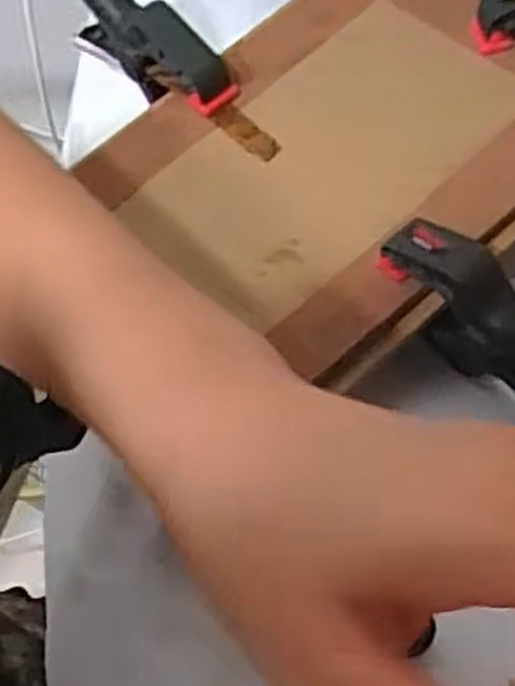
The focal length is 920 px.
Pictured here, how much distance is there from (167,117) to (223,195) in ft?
0.187

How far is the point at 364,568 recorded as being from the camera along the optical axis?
17.9 centimetres

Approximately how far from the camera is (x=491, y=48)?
0.399 m

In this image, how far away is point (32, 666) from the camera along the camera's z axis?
423 mm

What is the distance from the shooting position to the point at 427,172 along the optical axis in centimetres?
37.0

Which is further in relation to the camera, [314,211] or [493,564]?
[314,211]

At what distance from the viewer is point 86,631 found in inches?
13.87

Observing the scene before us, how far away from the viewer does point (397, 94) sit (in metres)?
0.399

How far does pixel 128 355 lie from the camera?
0.785 ft

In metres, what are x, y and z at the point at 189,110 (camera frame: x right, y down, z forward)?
(-0.029, -0.101, 0.421)

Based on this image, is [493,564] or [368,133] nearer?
[493,564]

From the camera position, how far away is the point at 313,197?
37.9 centimetres

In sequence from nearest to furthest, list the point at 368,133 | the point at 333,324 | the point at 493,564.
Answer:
the point at 493,564, the point at 333,324, the point at 368,133

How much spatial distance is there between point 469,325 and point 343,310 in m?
0.049

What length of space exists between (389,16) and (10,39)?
32.0 cm

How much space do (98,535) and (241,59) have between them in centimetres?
22.4

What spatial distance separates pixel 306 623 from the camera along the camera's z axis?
18.4cm

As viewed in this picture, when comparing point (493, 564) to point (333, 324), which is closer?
point (493, 564)

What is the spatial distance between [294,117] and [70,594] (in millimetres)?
221

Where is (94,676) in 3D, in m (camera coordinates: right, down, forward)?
(-0.061, 0.126, 0.339)

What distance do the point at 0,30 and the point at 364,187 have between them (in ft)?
1.229

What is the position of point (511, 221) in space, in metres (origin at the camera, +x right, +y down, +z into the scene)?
(0.099, -0.047, 0.358)

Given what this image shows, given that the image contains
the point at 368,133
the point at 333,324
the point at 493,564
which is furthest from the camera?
the point at 368,133
